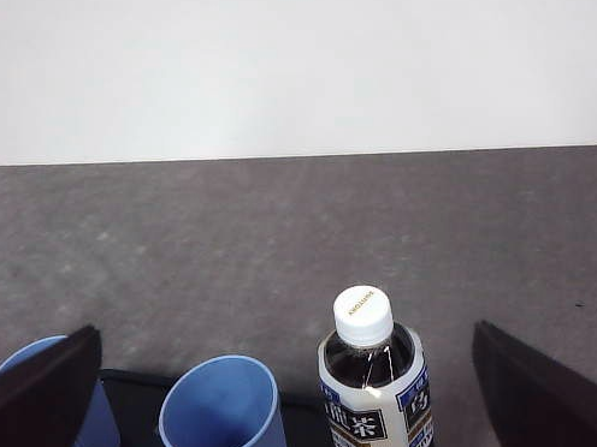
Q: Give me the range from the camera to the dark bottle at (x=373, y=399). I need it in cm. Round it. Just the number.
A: 29
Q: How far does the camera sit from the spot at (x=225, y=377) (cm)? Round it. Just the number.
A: 41
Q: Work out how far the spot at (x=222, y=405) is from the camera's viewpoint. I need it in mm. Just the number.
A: 419
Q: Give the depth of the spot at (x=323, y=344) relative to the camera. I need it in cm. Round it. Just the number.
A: 32
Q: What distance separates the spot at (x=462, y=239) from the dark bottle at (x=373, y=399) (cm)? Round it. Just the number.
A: 36
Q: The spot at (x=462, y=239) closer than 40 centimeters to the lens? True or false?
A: false
